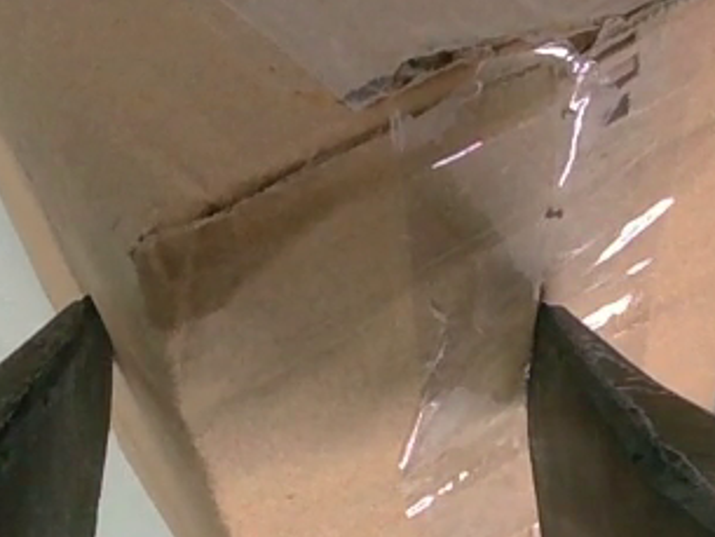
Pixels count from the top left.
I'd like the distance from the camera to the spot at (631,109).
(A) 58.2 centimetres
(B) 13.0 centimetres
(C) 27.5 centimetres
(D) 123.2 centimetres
B
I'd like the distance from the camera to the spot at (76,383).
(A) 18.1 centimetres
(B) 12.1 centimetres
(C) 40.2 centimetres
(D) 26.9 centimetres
B
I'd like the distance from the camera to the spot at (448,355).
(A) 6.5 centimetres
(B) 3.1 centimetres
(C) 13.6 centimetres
C
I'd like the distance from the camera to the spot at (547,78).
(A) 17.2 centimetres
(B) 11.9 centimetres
B
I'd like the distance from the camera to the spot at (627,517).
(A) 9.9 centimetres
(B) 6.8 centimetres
A
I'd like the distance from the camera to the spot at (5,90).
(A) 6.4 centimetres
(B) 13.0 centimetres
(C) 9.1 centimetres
B
